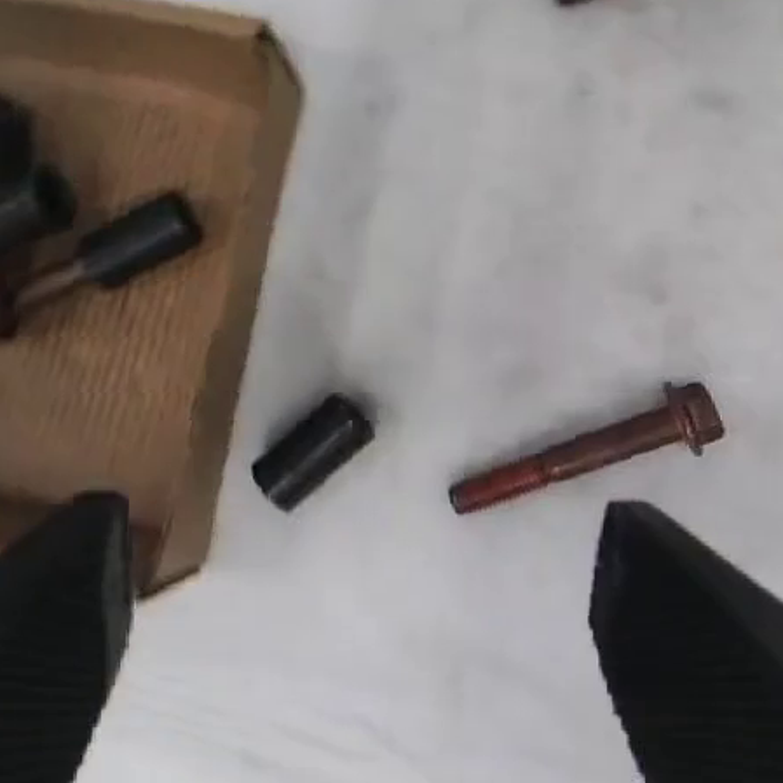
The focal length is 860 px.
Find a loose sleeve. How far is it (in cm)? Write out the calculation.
Position in the image: (313, 449)
Opposite edges: (263, 495), (361, 406)
Apparent span = sqrt((361 - 263)^2 + (495 - 406)^2) = 132 px
Real span ≈ 3.8 cm
Depth = focal length * real span / apparent span = 860 * 3.8 / 132 = 24.8 cm
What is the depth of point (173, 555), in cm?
24.2
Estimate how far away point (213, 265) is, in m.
0.271
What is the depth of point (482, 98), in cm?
26.1
